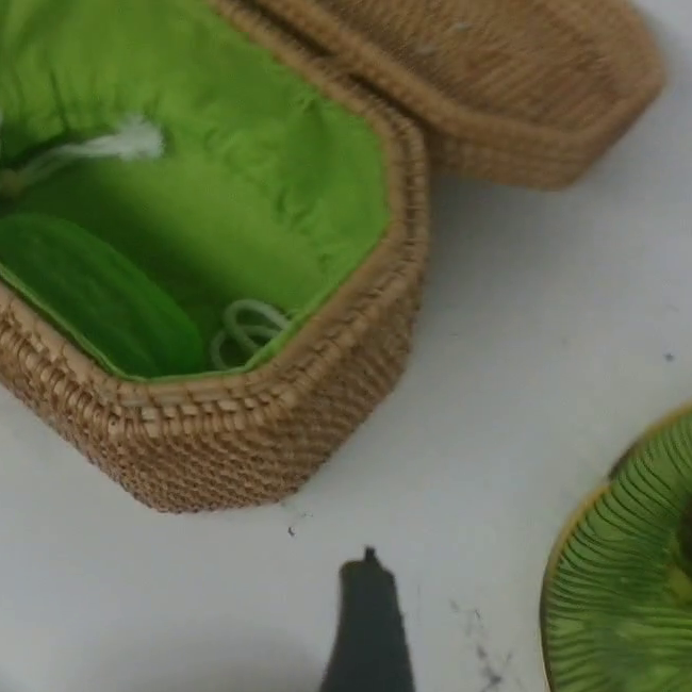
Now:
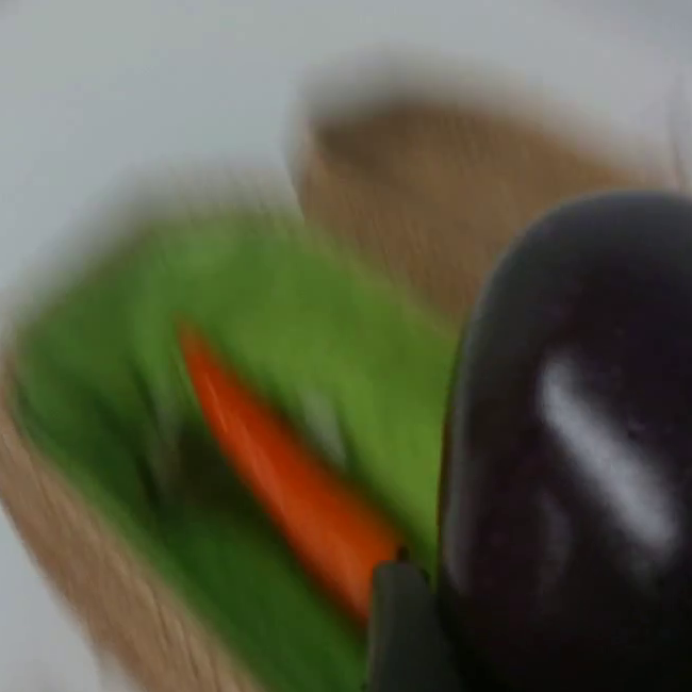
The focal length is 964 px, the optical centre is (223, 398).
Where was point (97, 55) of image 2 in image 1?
out of view
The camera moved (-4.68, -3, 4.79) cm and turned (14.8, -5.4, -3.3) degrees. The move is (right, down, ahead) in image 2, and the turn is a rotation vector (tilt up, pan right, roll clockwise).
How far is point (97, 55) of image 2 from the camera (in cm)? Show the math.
Same point in image 1: out of view, so can't triangulate
Depth ≈ 77.7 cm
